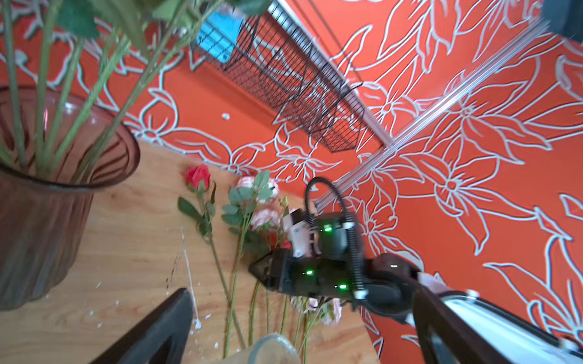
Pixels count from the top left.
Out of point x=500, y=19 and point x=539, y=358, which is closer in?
point x=539, y=358
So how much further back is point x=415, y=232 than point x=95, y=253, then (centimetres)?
41.5
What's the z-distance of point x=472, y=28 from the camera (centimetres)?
58.3
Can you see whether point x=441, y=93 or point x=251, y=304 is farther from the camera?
point x=441, y=93
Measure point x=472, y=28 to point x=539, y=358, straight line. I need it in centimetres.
71.5
